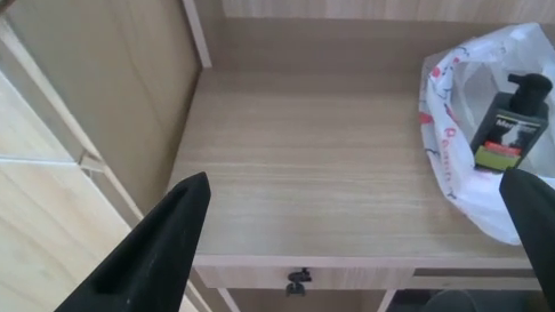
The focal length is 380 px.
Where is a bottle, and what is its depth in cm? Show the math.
Pixel: (515, 122)
Edge pixels: (487, 109), (539, 136)
Size in the image = sqrt((539 - 487)**2 + (136 - 109)**2) = 59 px
Physical size ~ 6.5 cm
Distance = focal length * physical size / size in the image = 380 * 6.5 / 59 = 41.9 cm
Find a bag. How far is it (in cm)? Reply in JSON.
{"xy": [467, 72], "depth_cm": 56.3}
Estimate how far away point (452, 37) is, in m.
0.649
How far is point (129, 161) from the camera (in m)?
0.414
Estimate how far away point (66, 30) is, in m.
0.305
